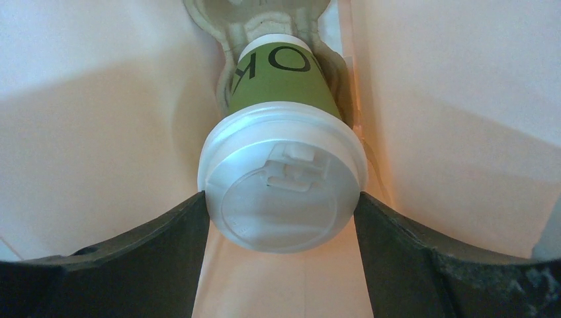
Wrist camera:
How much distance separates the camera from point column 287, row 156? Answer in a sentence.

Point column 287, row 156 appears at a camera distance of 12.3 cm.

Pick the nearer of point column 251, row 147 and point column 397, row 240. Answer in a sentence.

Depth-wise, of point column 251, row 147 and point column 397, row 240, the nearer is point column 397, row 240.

Along the viewing direction, how far away is point column 135, row 300? Answer in a sentence.

Relative to the camera, point column 135, row 300 sits at a depth of 7.3 cm.

Estimate how far from the lens point column 436, row 289 is. Answer in a sentence.

From the look of it, point column 436, row 289 is 6.8 cm from the camera.

I want to know how far point column 296, row 222 is from the camera. Answer in a sentence.

Point column 296, row 222 lies at roughly 14.2 cm from the camera.

